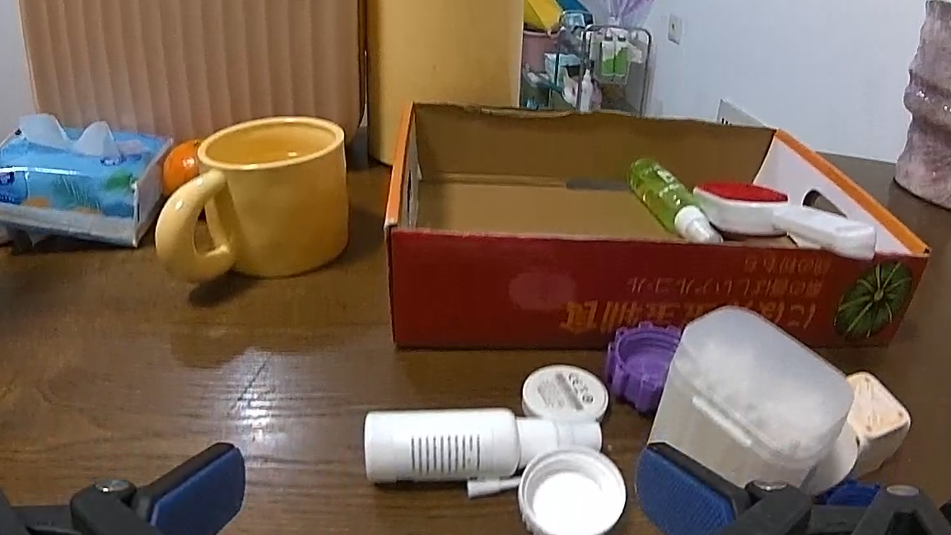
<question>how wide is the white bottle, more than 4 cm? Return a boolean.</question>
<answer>False</answer>
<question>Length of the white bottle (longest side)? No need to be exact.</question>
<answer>10 cm.</answer>
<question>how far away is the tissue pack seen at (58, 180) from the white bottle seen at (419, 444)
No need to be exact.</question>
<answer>They're about 33 cm apart.</answer>
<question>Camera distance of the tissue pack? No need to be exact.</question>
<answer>It's about 37 cm away.</answer>
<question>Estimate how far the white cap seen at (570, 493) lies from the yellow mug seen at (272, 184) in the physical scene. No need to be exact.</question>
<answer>About 23 cm apart.</answer>
